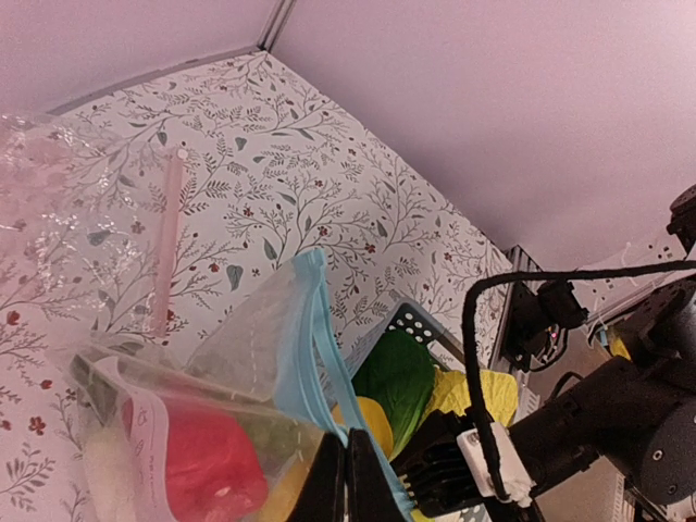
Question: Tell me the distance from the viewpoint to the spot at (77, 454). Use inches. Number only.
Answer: 9.0

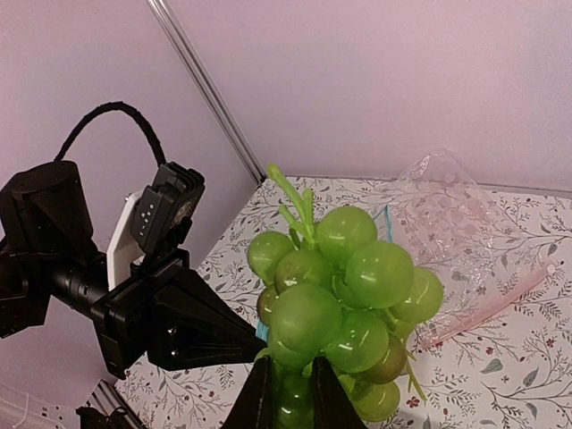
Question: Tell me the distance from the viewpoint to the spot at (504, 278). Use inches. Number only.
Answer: 15.5

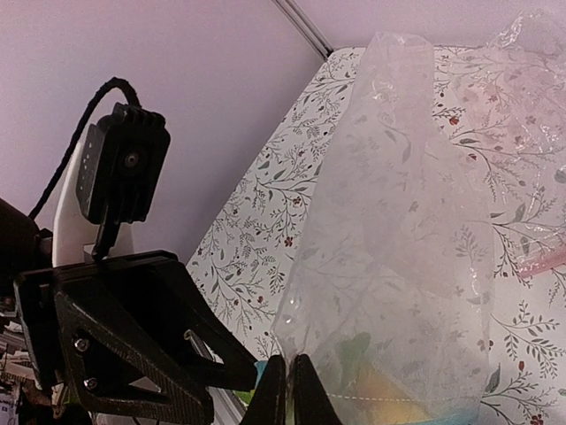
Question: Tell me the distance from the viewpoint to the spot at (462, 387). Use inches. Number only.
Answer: 9.3

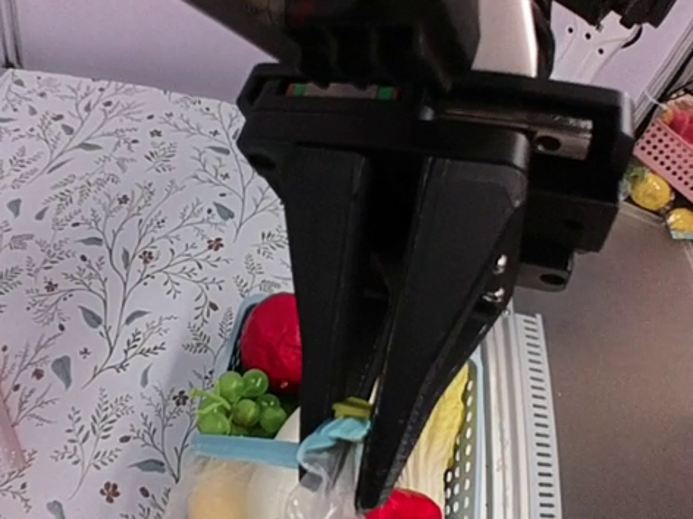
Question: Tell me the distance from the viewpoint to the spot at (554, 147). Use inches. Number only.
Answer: 4.2

